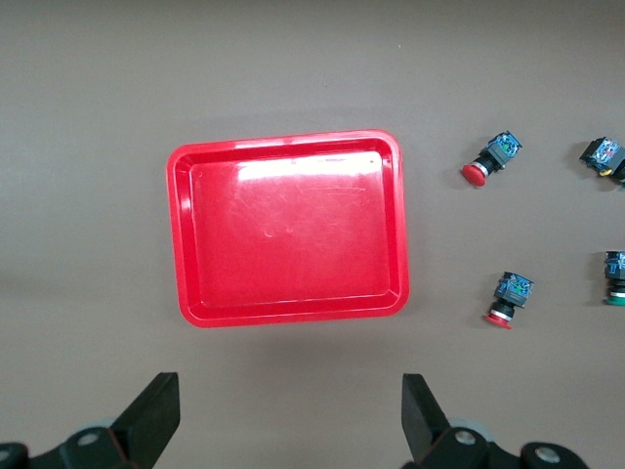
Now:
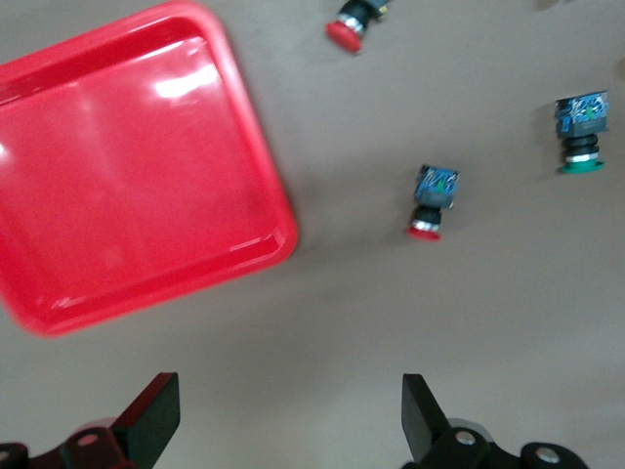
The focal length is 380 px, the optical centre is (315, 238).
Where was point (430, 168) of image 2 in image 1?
[512, 274]
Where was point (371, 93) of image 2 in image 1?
[480, 214]
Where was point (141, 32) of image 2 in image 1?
[349, 141]
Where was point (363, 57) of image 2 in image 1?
[481, 190]
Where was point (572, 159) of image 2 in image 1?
[616, 294]
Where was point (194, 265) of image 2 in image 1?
[321, 302]
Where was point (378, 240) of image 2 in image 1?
[461, 319]
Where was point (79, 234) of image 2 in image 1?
[247, 256]
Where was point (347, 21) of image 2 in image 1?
[480, 167]
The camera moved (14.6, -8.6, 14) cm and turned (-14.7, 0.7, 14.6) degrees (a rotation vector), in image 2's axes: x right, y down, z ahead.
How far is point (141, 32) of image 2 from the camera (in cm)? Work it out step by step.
In image 1: (349, 141)
Lens distortion: small
With the camera's turn undone = (349, 141) rotated by (14.7, -0.7, -14.6) degrees = (306, 23)
Shift in x = 306 - 141 = 165 px
Pixels from centre = 306 - 315 = -9 px
Depth = (focal length * move right - pixels from centre * move ahead) / shift = (380 * 14.6 - (-9) * 14) / 165 = (5548 - (-126)) / 165 = 5674 / 165 = 34.4 cm
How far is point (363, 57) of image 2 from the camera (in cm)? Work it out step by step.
In image 1: (481, 190)
Lens distortion: small
With the camera's turn undone = (481, 190) rotated by (14.7, -0.7, -14.6) degrees = (457, 42)
Shift in x = 457 - 363 = 94 px
Pixels from centre = 457 - 315 = 142 px
Depth = (focal length * move right - pixels from centre * move ahead) / shift = (380 * 14.6 - 142 * 14) / 94 = (5548 - 1988) / 94 = 3560 / 94 = 37.9 cm
